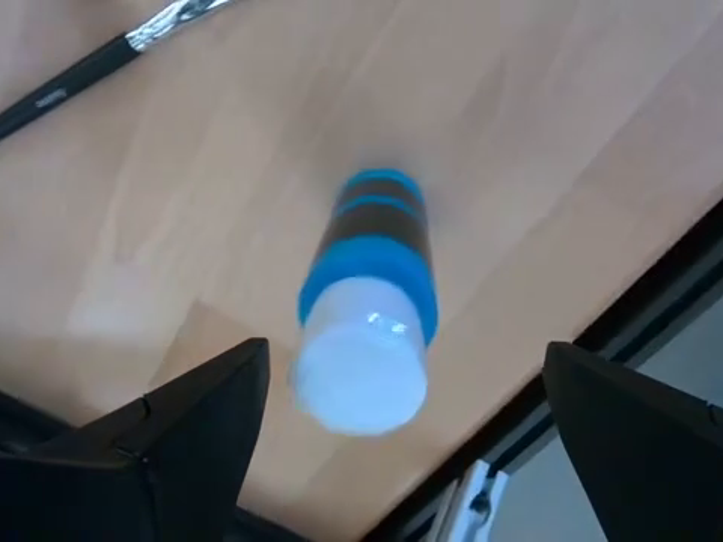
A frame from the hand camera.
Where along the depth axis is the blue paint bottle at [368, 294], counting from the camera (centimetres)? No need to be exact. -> 10
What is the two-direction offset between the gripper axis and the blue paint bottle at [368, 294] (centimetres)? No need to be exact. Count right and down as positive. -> (-1, -2)
